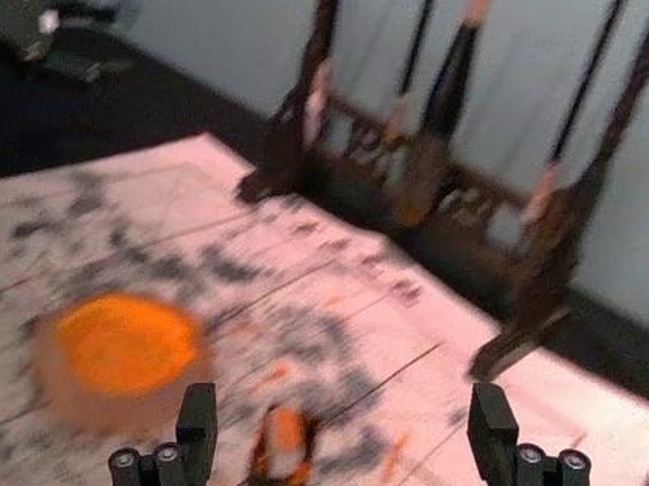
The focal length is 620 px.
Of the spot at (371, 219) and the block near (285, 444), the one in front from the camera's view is the block near (285, 444).
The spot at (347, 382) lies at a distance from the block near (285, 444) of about 12 cm.
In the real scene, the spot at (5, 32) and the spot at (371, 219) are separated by 32 cm, point to point.
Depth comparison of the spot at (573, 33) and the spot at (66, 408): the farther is the spot at (573, 33).
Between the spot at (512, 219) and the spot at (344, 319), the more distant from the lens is the spot at (512, 219).
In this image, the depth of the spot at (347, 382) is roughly 37 cm.
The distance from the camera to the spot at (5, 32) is 42 cm.
